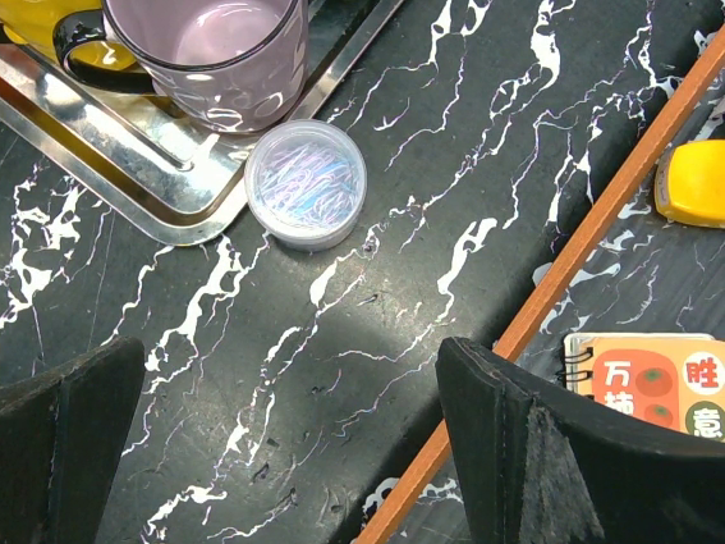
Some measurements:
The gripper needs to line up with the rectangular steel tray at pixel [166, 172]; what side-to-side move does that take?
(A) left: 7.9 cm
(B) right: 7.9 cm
A
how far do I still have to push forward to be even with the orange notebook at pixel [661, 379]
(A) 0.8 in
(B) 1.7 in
B
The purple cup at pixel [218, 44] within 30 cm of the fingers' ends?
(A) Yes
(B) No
A
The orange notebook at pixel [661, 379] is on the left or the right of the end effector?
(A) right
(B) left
A
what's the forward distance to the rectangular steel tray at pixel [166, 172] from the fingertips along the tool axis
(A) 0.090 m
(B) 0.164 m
B
